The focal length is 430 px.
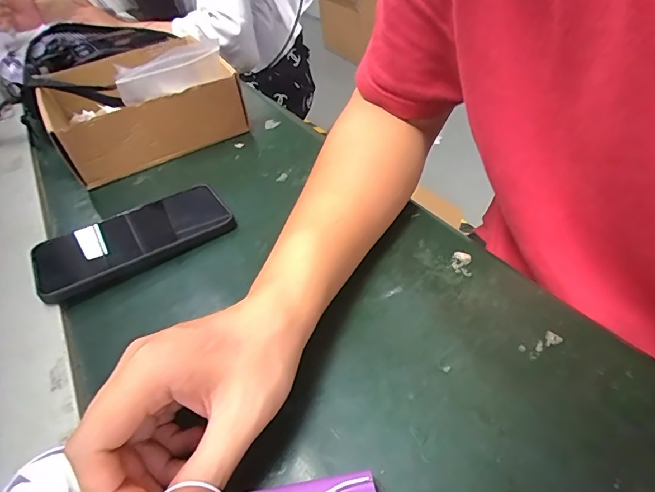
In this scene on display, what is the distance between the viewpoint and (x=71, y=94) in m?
0.495

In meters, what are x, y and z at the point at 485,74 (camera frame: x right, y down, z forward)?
(0.105, -0.114, 0.284)

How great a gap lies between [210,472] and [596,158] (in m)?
0.273

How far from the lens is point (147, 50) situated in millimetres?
571

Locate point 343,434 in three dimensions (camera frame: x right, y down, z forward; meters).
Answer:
(0.009, 0.106, 0.241)

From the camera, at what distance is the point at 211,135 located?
1.627 ft

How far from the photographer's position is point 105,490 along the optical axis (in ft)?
0.597

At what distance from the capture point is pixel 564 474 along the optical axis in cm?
21.4

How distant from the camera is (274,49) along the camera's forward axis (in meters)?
0.927

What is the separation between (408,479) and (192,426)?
0.122 meters

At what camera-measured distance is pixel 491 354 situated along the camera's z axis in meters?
0.267

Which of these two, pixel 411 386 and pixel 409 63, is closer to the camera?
pixel 411 386

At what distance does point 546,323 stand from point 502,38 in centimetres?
18.4

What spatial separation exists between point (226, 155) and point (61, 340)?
0.262 m

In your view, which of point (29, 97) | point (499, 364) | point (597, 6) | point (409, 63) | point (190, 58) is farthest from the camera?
point (29, 97)

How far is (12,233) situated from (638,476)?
0.505m

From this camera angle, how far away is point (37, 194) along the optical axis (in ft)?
1.487

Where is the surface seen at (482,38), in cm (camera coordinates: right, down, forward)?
(9.9, -13.2, 27.1)

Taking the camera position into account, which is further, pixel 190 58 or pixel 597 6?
pixel 190 58

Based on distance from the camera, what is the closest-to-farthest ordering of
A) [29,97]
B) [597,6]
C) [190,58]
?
[597,6] < [190,58] < [29,97]

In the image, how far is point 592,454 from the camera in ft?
0.719

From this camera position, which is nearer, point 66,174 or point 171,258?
point 171,258

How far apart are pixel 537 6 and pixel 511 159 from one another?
3.75 inches
